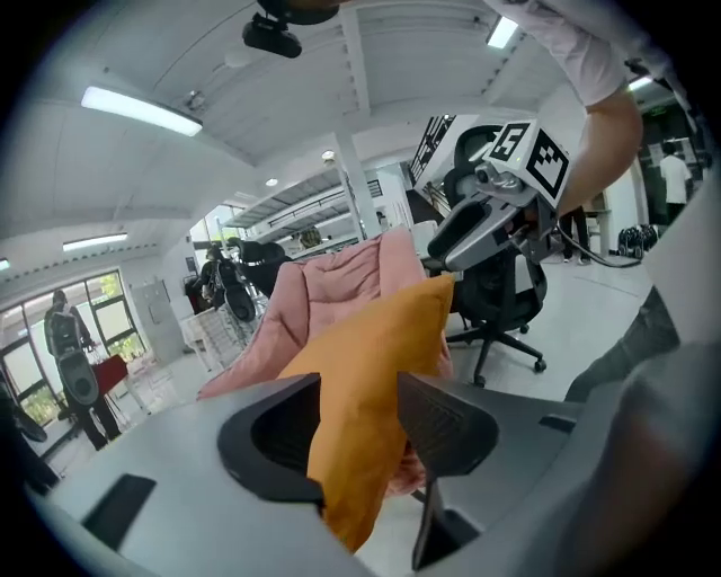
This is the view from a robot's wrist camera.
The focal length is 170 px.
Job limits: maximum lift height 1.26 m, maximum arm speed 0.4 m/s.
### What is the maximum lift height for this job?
1.26 m

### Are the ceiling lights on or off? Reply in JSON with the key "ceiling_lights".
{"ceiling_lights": "on"}

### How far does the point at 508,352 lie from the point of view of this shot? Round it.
Its depth is about 32 inches.

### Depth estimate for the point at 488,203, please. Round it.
Its depth is about 6 inches.

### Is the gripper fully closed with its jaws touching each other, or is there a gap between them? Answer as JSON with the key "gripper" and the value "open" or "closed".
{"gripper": "open"}

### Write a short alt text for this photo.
A wide-angle wrist-camera view of gripper jaws around an orange cushion, with a pink padded chair behind it in a bright white room.

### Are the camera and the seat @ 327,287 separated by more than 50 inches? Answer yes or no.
no

